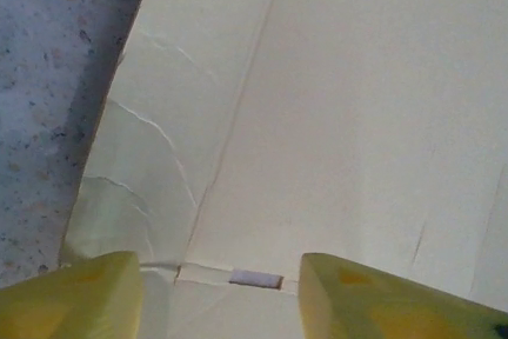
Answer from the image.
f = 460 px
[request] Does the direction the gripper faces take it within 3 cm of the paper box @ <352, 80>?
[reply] no
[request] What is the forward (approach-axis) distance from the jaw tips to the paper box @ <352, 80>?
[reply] 6.9 cm
